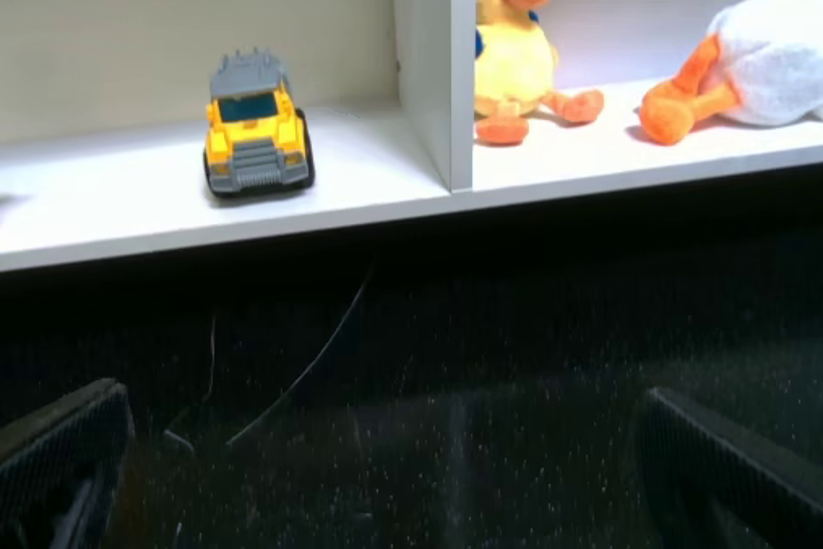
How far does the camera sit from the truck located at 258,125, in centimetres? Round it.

Maybe 29cm.

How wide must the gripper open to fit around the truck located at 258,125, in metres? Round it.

I'd say 0.06m.

